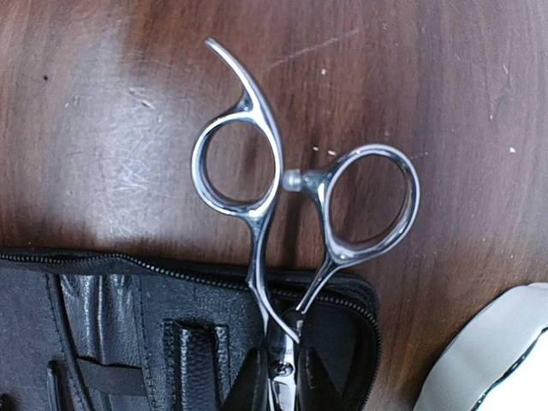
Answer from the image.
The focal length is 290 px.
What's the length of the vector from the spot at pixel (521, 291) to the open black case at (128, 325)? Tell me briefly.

Close to 18.2 cm.

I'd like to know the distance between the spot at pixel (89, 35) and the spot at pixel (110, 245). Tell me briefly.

approx 8.1 cm

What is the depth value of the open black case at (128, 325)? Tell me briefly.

9.3 cm.

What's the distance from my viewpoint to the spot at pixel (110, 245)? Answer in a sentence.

It's roughly 9.6 cm from the lens.

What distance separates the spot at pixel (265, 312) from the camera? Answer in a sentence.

The camera is 8.0 cm from the spot at pixel (265, 312).

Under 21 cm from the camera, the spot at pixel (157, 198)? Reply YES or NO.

YES

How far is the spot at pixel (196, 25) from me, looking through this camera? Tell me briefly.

Approximately 8.6 cm.

